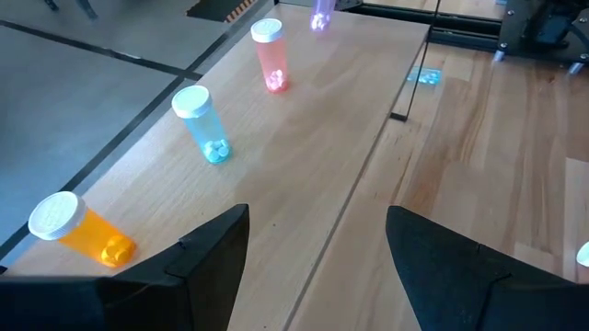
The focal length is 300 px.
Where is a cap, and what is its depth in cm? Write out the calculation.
Position in the image: (193, 100)
Endpoints: (172, 107), (210, 97)
Span in the image = sqrt((210 - 172)^2 + (107 - 97)^2) = 39 px
Real span: about 2.7 cm
Distance from the camera = focal length * real span / span in the image = 300 * 2.7 / 39 = 20.8 cm
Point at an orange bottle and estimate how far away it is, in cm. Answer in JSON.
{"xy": [64, 222], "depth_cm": 15.8}
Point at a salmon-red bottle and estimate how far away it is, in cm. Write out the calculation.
Position in the image: (267, 28)
Endpoints: (264, 18), (282, 90)
Span in the image = sqrt((282 - 264)^2 + (90 - 18)^2) = 74 px
Real span: about 6.4 cm
Distance from the camera = focal length * real span / span in the image = 300 * 6.4 / 74 = 25.9 cm
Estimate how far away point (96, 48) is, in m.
2.44
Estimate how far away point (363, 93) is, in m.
0.27
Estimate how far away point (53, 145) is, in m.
1.75
